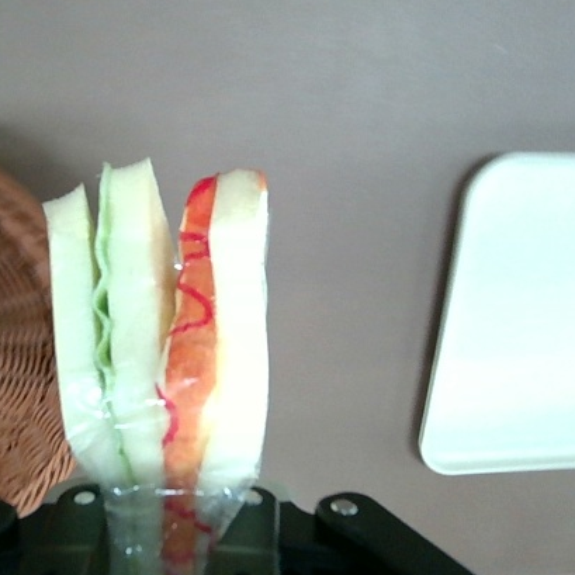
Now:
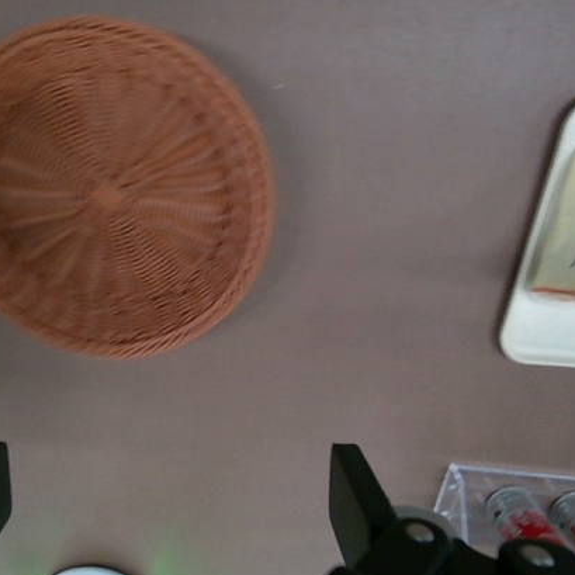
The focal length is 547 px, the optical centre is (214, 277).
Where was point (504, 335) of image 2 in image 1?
[422, 445]
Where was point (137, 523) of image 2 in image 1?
out of view
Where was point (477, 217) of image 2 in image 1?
[375, 312]
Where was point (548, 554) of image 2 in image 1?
on the gripper
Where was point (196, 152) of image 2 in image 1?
out of view
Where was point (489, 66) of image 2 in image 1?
[369, 133]
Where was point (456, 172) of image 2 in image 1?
[343, 262]
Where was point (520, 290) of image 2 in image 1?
[436, 391]
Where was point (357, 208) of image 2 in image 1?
hidden
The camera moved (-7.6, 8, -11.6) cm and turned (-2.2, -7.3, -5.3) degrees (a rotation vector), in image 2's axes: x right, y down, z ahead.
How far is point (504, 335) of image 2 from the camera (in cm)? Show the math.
Same point in image 1: (422, 445)
Lens distortion: small
With the camera's turn undone = (422, 445) rotated by (2.2, 7.3, 5.3) degrees = (486, 454)
Parallax in y = 454 - 335 = 119 px
Pixels from centre = 454 - 277 = 177 px
Depth = (focal length × move down - pixels from centre × move ahead) / parallax = (547 × 8 - 177 × (-11.6)) / 119 = (4376 - (-2053.2)) / 119 = 6429.2 / 119 = 54.0 cm
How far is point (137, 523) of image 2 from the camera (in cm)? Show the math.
Same point in image 1: out of view, so can't triangulate
Depth ≈ 66.6 cm
